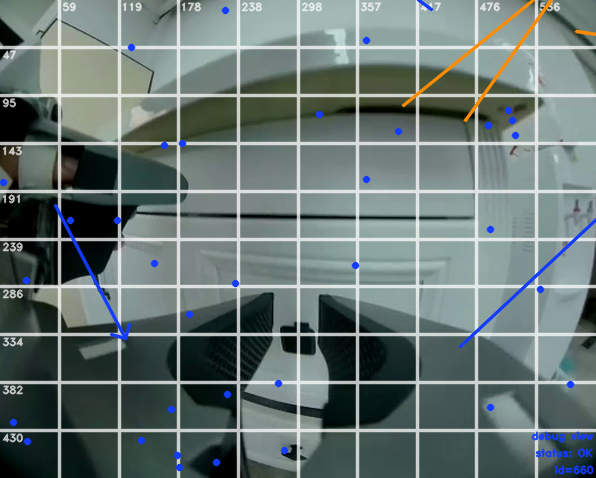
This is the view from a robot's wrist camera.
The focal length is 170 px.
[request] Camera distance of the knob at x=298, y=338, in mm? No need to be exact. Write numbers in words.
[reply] One hundred sixty-two millimetres.
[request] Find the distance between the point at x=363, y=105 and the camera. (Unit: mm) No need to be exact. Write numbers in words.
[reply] One hundred fifteen millimetres.
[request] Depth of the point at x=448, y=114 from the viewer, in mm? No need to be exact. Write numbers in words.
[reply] One hundred four millimetres.
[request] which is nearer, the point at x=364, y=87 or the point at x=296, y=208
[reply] The point at x=364, y=87.
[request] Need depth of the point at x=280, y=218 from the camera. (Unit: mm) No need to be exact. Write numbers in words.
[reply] One hundred fifty-six millimetres.
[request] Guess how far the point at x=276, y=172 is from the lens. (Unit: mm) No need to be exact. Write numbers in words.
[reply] One hundred fifty millimetres.
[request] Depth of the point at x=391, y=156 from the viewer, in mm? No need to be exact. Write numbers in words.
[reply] One hundred twenty-six millimetres.
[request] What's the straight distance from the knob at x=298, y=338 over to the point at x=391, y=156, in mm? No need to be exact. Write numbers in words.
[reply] One hundred eighty-seven millimetres.
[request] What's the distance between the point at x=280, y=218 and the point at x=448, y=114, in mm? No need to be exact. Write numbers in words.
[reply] One hundred eighty-nine millimetres.
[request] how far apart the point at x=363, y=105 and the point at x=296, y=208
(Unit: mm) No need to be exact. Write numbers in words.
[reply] One hundred eight millimetres.
